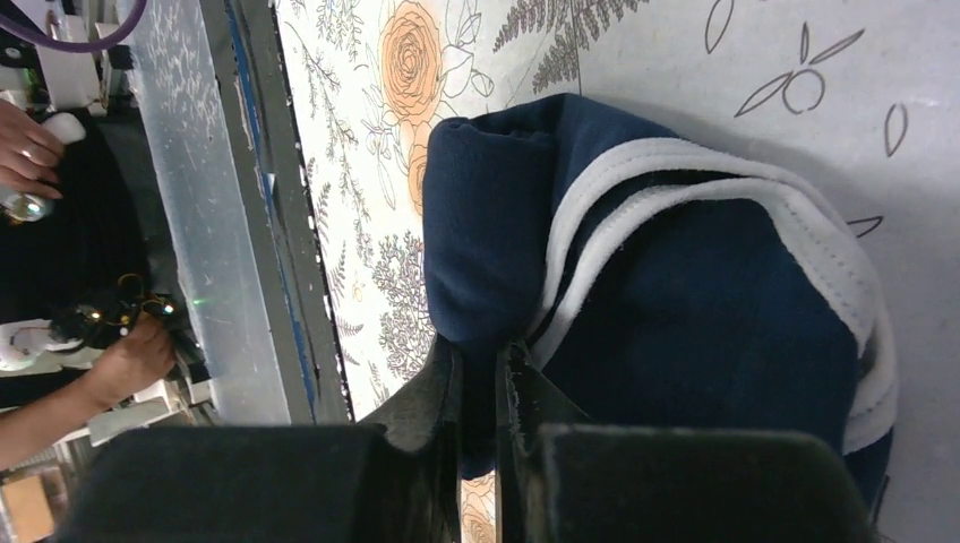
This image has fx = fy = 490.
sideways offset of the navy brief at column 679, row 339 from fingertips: right by 4.2cm
